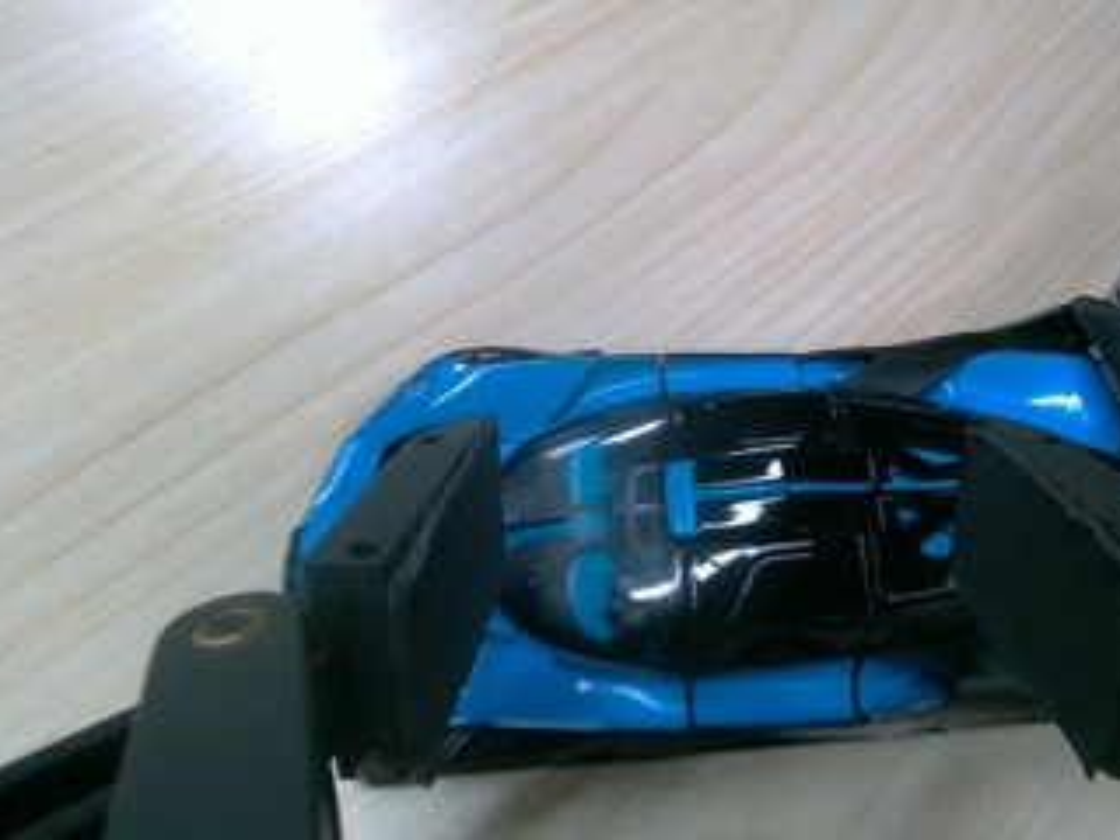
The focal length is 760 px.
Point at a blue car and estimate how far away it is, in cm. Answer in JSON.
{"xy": [729, 607], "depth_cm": 11.0}
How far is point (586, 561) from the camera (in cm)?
11.6
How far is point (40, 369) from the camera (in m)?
0.152
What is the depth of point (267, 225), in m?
0.171
